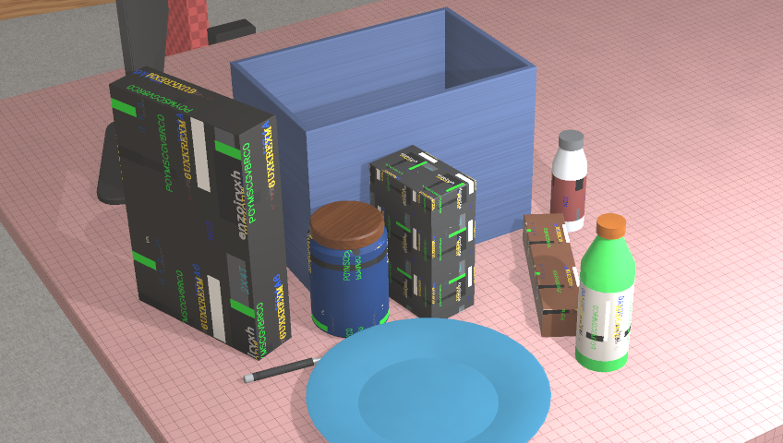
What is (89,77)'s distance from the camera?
7.055 ft

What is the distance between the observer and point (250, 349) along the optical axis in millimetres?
1559

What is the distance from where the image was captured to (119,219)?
5.945 feet

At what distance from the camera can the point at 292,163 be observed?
5.260 ft

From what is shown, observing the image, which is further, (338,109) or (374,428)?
(338,109)

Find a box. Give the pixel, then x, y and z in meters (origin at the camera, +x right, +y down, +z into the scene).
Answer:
(551,273), at (0.182, 0.059, 1.624)

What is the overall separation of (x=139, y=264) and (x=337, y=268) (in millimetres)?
245

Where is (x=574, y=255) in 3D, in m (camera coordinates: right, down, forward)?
(0.221, 0.041, 1.724)

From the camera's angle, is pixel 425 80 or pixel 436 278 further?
pixel 425 80

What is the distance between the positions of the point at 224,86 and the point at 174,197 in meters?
0.619

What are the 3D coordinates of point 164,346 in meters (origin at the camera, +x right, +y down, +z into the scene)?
(-0.251, 0.139, 1.586)

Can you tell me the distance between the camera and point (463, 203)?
155.3 centimetres

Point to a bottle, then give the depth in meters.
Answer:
(570,179), 1.727 meters

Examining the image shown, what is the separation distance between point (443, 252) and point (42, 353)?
1.665 metres

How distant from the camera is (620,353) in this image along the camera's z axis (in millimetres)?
1526

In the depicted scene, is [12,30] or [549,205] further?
[12,30]

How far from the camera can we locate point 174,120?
1.466 m

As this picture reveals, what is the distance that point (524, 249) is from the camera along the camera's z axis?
5.672 ft

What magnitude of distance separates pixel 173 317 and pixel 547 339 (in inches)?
16.70
